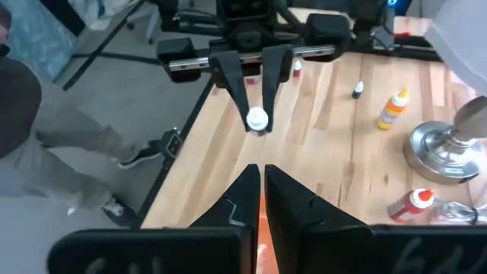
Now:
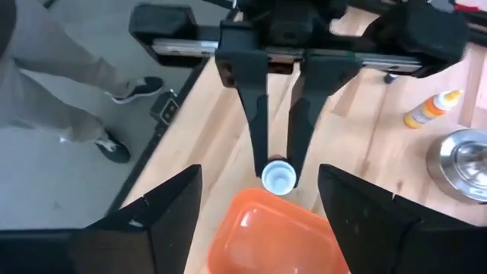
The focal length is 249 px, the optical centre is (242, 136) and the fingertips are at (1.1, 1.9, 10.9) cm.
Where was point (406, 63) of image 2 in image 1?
[325, 48]
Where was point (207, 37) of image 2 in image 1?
[201, 55]
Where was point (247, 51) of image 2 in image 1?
[226, 51]
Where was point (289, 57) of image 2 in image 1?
[254, 57]
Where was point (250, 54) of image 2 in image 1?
[229, 53]
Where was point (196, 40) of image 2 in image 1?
[195, 58]
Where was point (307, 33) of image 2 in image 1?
[258, 38]
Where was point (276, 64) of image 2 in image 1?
[247, 65]
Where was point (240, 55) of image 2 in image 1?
[223, 55]
